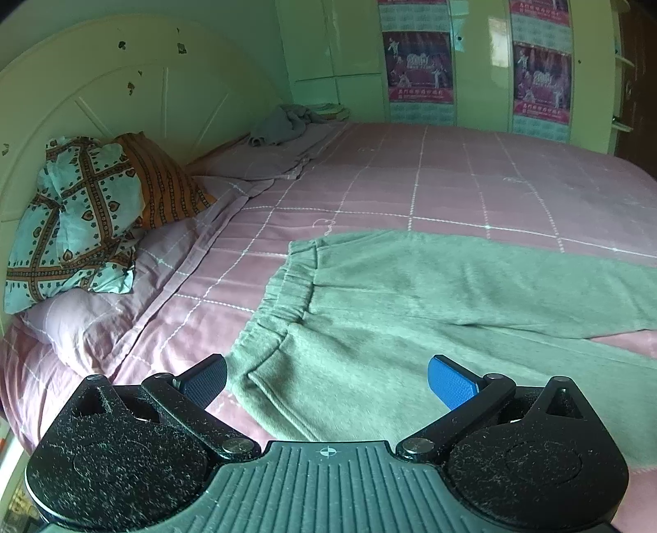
[request] Depth to pixel (428, 333), please.
[reply] Maybe 38.8 cm.
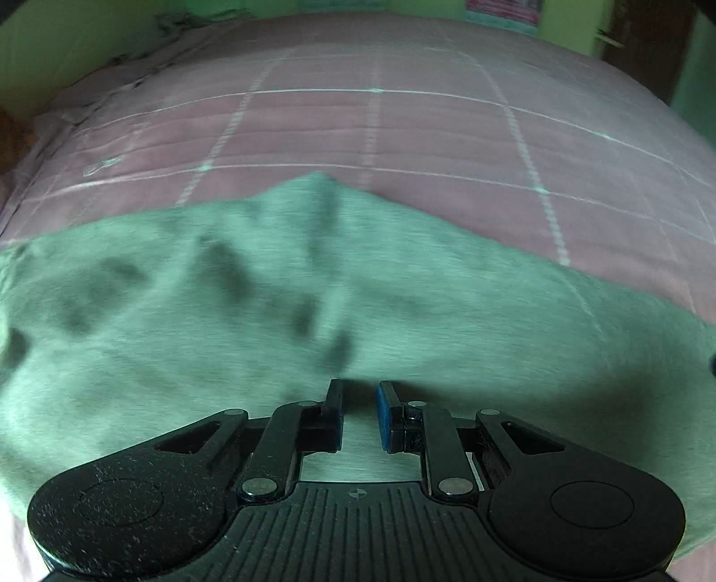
[request] Depth to pixel (606, 232), please.
[reply] Maybe 24.0 cm.
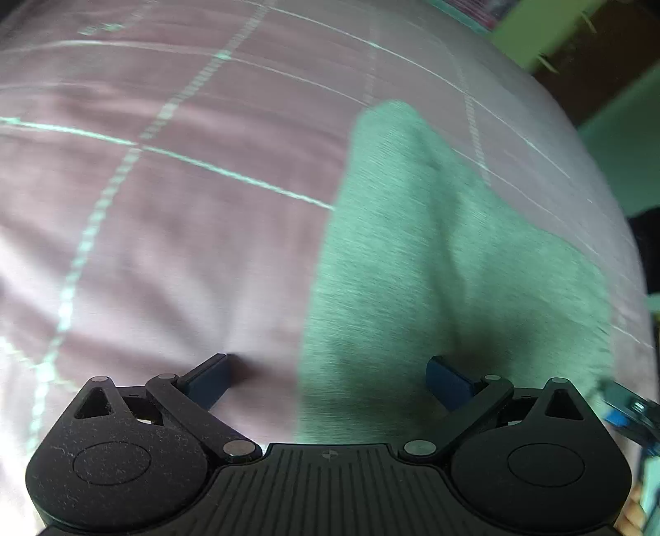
[request] Depth to pixel (439, 29), please.
[reply] Maybe 47.7 cm.
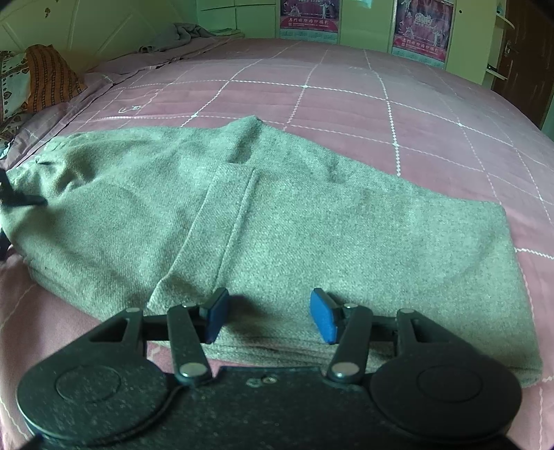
[request] Depth to pixel (339, 168), please.
[reply] Maybe 24.0 cm.
